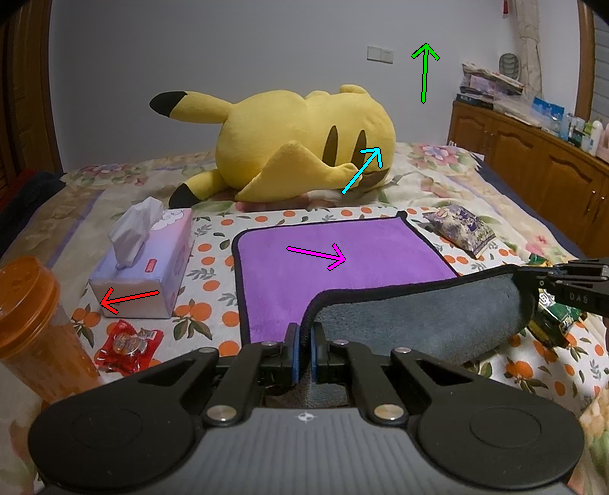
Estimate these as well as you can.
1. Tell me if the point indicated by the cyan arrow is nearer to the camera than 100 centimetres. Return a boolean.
true
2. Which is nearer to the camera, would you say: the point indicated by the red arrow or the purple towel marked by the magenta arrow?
the point indicated by the red arrow
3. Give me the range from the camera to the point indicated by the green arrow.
about 128.6 centimetres
